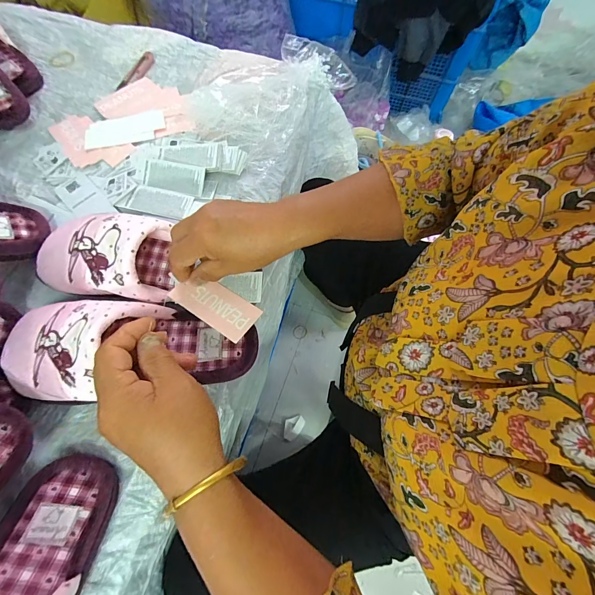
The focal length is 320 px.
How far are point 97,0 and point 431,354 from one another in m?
1.269

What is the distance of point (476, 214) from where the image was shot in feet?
0.754

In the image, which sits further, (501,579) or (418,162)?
(418,162)

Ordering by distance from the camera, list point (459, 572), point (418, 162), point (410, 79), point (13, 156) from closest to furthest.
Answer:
point (459, 572) → point (418, 162) → point (13, 156) → point (410, 79)

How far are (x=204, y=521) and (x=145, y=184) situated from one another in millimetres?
385

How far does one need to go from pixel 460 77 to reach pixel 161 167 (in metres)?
1.211

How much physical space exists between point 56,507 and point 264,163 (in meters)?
0.430

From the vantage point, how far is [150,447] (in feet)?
0.724

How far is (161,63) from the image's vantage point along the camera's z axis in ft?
1.687

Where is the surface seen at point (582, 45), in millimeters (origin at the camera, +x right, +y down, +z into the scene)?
(1199, -1062, 1208)

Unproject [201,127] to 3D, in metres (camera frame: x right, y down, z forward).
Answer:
(-0.139, -0.249, 0.450)

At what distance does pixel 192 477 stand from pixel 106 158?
43.4cm

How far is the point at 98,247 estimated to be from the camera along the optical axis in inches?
12.94

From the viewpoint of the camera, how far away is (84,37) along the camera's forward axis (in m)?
0.519

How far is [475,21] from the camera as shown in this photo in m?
0.872

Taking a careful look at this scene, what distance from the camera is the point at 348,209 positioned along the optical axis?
0.973 feet

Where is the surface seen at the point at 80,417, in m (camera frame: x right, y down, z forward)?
(-0.215, 0.117, 0.334)

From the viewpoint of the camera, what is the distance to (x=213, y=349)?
1.092 ft

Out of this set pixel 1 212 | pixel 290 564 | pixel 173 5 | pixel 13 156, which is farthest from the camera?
pixel 173 5

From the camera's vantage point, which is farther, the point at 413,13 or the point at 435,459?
the point at 413,13

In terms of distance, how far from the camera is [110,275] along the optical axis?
320 millimetres

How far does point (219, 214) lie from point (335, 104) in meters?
0.437

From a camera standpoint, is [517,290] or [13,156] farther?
[13,156]
